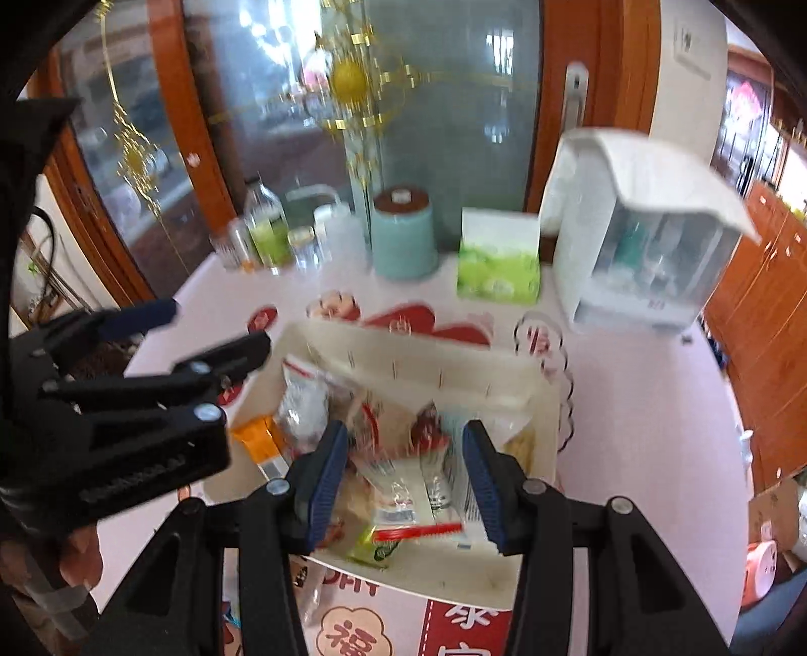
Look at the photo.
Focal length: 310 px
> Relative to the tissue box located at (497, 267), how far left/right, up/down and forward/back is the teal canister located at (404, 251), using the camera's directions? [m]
Left 0.14 meters, then up 0.03 meters, then forward 0.03 meters
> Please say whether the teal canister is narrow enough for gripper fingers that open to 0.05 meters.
No
